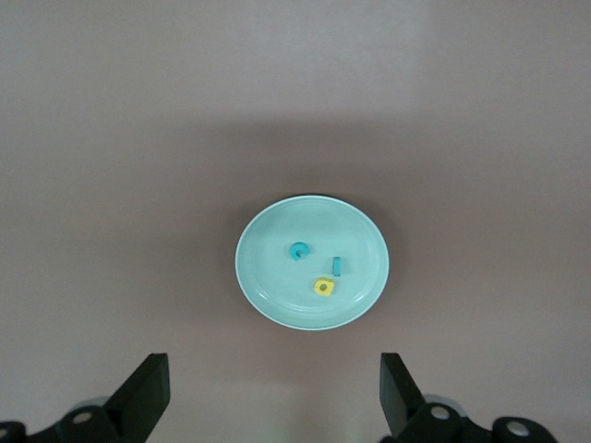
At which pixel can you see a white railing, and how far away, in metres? No white railing in view, so I can't say.
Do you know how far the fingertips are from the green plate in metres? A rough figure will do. 0.33 m.
